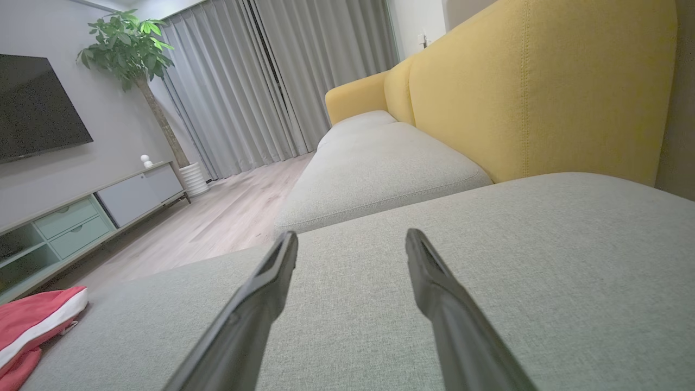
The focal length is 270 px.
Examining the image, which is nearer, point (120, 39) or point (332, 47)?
point (120, 39)

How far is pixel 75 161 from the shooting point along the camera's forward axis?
6.979ft

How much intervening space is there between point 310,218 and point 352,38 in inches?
127.32

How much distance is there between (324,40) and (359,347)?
3.659m

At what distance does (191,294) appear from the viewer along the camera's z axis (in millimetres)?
377

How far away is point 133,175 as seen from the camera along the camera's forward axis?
2.254 meters

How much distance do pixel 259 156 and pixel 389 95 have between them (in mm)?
2194

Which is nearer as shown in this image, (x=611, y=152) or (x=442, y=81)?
(x=611, y=152)

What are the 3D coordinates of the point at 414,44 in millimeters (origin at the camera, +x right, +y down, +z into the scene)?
(572, -1493, 2296)

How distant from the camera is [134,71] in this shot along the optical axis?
2660 mm

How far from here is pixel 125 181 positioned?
2.170m

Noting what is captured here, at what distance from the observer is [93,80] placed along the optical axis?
2.435 metres

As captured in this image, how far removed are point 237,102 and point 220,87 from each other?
270 mm

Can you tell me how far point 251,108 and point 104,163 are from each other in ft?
5.681

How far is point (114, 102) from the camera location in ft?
8.578

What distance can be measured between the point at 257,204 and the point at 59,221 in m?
1.254

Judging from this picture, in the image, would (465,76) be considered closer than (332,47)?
Yes

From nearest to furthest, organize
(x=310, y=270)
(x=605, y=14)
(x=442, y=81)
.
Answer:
(x=310, y=270), (x=605, y=14), (x=442, y=81)

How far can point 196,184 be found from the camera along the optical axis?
311.7 cm

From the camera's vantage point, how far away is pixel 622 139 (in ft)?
1.619

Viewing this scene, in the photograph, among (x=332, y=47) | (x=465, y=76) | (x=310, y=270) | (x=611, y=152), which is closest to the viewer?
(x=310, y=270)

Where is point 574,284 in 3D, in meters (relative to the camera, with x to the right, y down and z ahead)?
(0.193, 0.058, 0.223)

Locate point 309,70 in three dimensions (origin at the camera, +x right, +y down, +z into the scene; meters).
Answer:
(-0.476, -1.803, 3.274)
